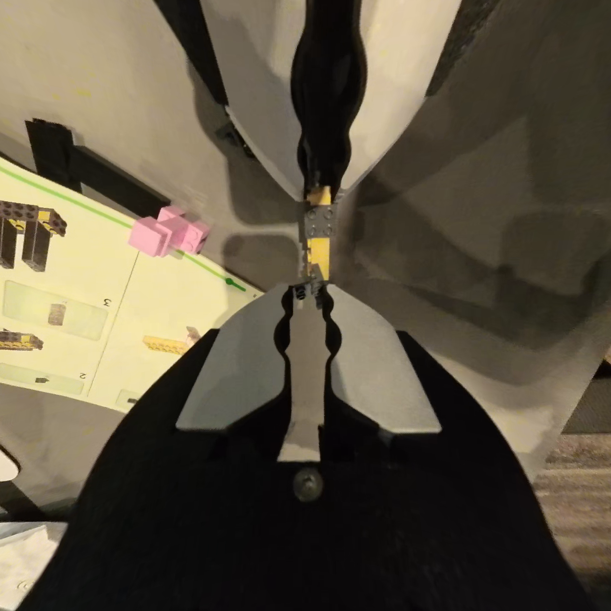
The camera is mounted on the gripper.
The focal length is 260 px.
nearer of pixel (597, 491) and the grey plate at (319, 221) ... The grey plate at (319, 221).
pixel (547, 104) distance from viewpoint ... 4.9 in.
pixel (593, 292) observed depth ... 6.6 in.
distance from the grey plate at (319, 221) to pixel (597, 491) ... 90.2 in.
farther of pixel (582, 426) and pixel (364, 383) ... Pixel (582, 426).
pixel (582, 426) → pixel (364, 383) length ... 15.9 in.
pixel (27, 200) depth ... 5.3 in.
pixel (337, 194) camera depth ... 4.8 in.
